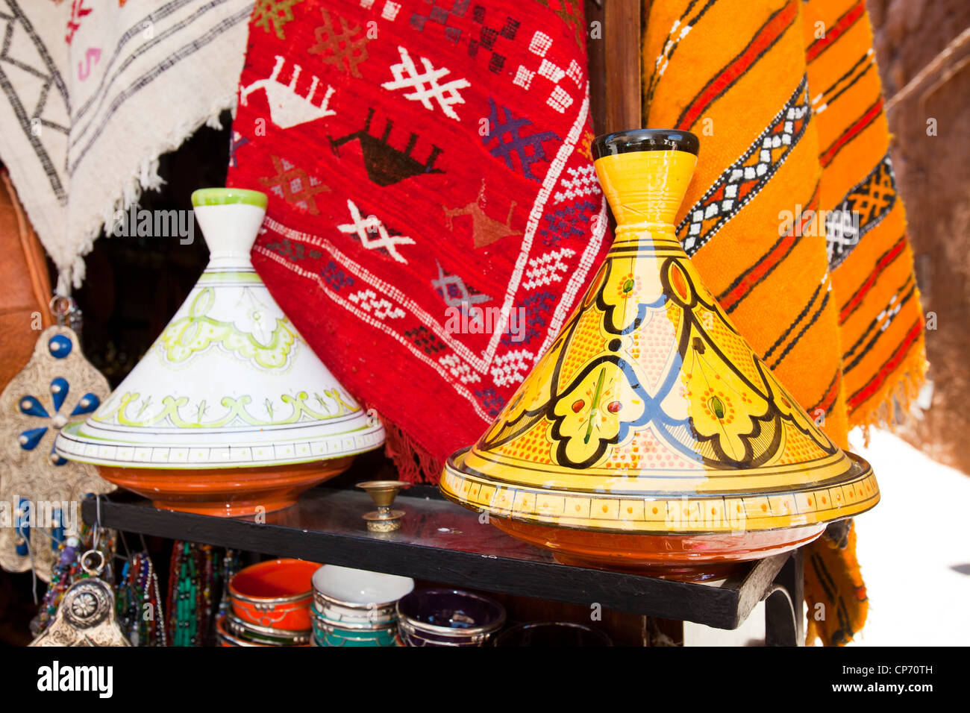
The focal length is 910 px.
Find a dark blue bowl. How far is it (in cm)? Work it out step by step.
Location: (448, 618)
Edges: (398, 618), (504, 618)
Size in pixels = 504 - 398 = 106 px
Real size ≈ 9.8 cm
Depth = focal length * real size / size in pixels = 910 * 9.8 / 106 = 84.1 cm
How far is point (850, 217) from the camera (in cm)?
86.1
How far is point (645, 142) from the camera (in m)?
0.624
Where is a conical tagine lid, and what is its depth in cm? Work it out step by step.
Location: (655, 394)
Edges: (597, 142), (689, 529)
Size in pixels = sqrt((689 - 597)^2 + (529 - 142)^2) = 398 px
Real size ≈ 25.9 cm
Depth = focal length * real size / size in pixels = 910 * 25.9 / 398 = 59.2 cm
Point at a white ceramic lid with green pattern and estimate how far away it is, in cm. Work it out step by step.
Location: (224, 374)
Edges: (174, 465), (265, 197)
Size in pixels = sqrt((265 - 174)^2 + (465 - 197)^2) = 283 px
Real size ≈ 23.8 cm
Depth = focal length * real size / size in pixels = 910 * 23.8 / 283 = 76.5 cm
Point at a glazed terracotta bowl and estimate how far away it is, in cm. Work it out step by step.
Location: (225, 485)
Edges: (105, 479), (345, 470)
Size in pixels = sqrt((345 - 105)^2 + (479 - 470)^2) = 240 px
Real size ≈ 20.0 cm
Depth = focal length * real size / size in pixels = 910 * 20.0 / 240 = 75.8 cm
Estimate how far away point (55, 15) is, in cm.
101.6
